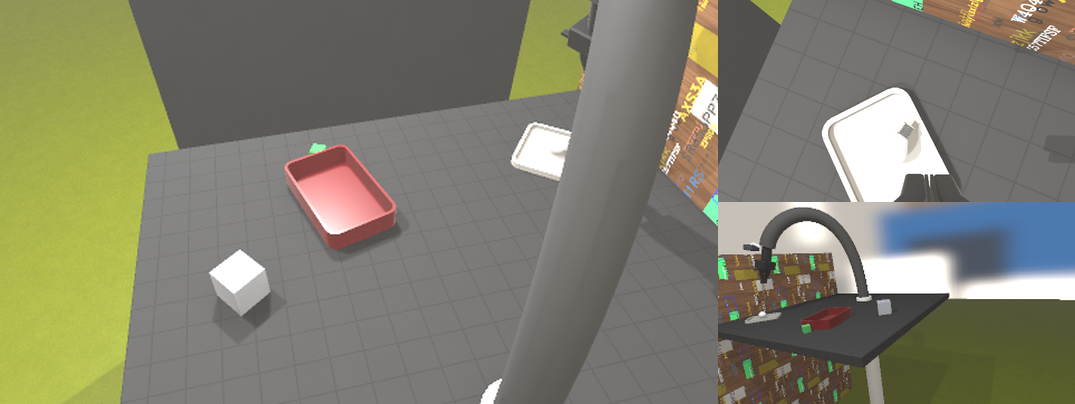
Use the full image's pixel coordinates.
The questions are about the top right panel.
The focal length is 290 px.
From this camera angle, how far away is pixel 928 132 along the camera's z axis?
301 mm

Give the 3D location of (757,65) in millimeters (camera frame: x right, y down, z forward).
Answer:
(-386, -99, 815)

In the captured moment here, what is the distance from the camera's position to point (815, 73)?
334 mm

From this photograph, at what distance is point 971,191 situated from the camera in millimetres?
299

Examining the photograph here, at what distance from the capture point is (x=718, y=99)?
72.1 centimetres

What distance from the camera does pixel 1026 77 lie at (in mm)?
309

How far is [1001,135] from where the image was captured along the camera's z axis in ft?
1.00

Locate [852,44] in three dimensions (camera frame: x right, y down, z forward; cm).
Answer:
(-5.0, -6.5, 33.4)

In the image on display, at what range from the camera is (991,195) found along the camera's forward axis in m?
0.30

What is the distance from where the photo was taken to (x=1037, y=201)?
0.955 ft

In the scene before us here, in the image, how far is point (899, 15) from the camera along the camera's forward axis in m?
0.33

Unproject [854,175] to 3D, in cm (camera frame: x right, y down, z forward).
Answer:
(-4.5, 8.0, 31.0)
